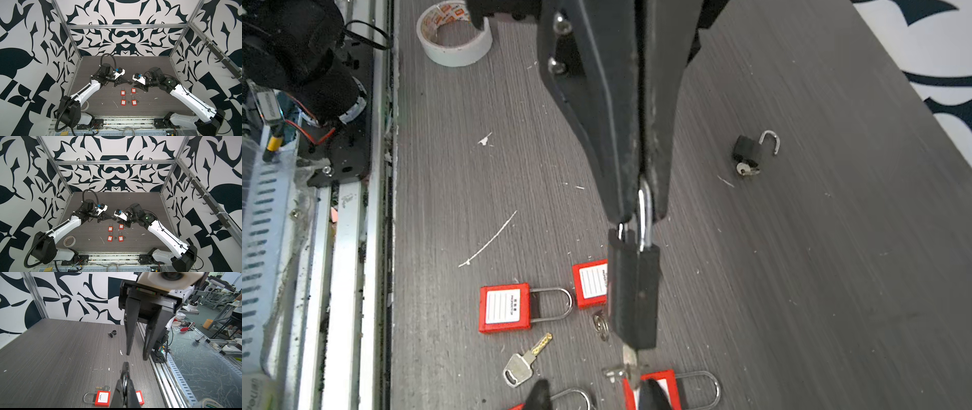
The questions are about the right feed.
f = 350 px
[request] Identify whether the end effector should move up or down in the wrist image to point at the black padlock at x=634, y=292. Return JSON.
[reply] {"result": "up"}
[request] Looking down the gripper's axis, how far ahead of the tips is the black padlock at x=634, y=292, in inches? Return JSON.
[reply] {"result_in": 0.6}
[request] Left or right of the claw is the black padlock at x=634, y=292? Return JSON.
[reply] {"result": "right"}
